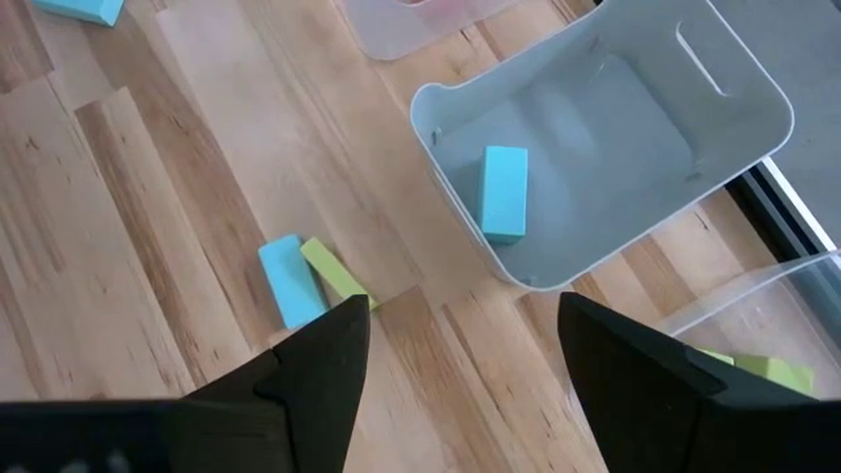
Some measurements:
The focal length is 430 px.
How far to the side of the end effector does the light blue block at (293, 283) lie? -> Left by 104 mm
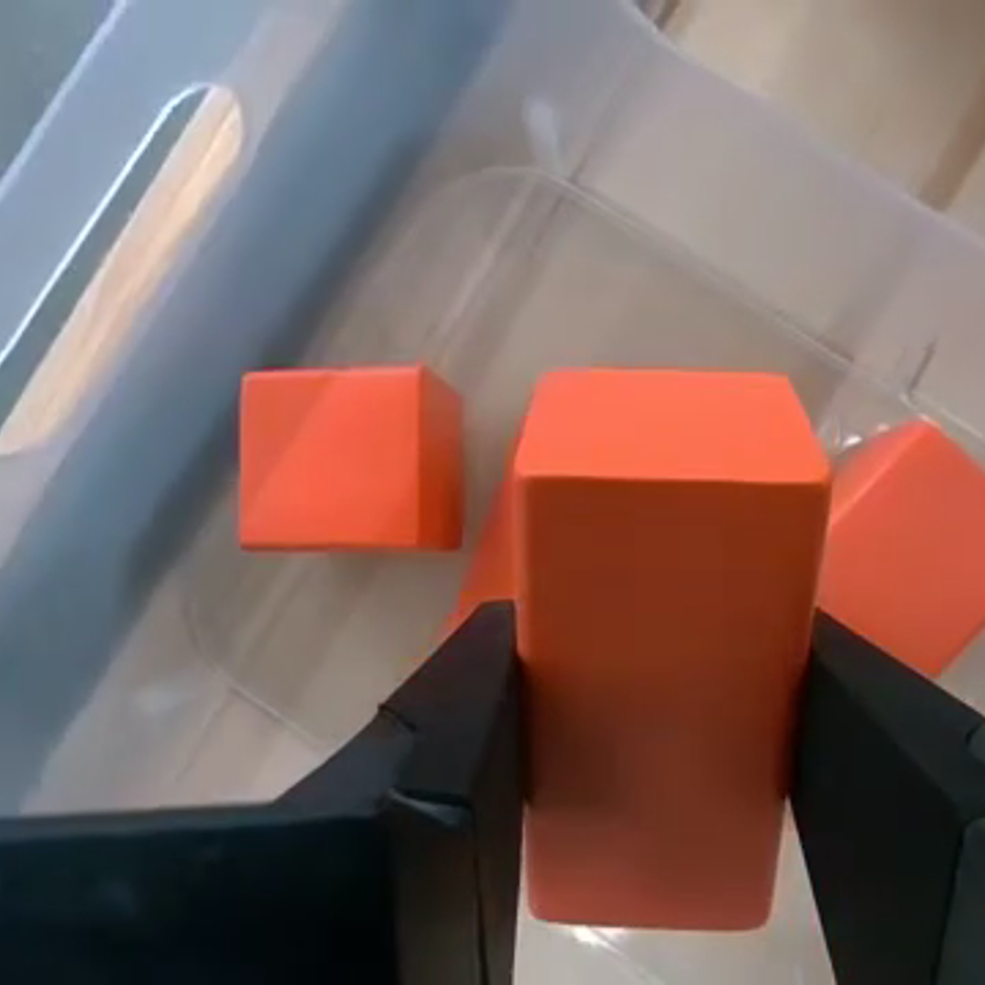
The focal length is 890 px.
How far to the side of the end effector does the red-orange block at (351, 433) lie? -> Left by 49 mm
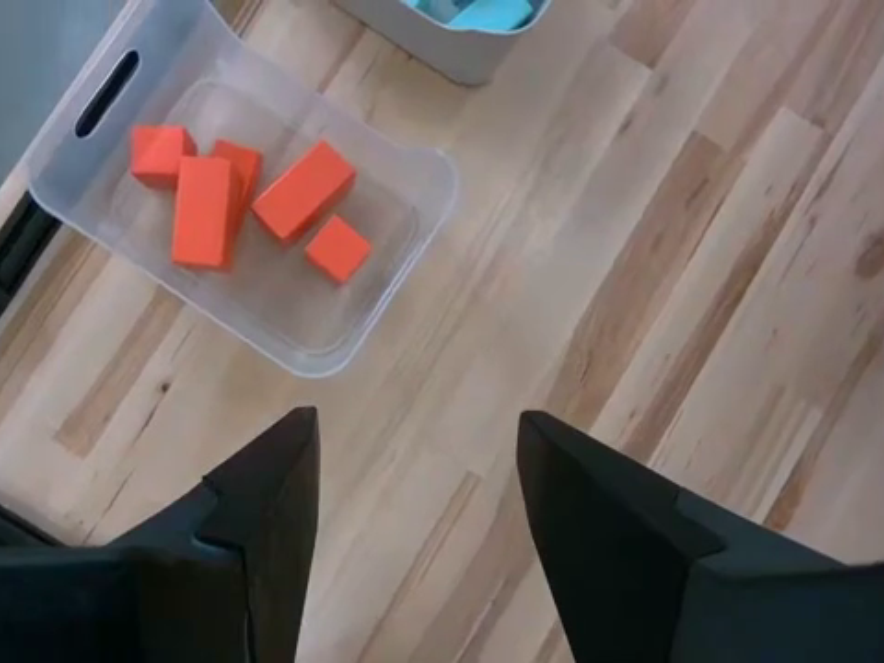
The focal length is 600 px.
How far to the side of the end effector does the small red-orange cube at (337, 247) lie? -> Left by 37 mm
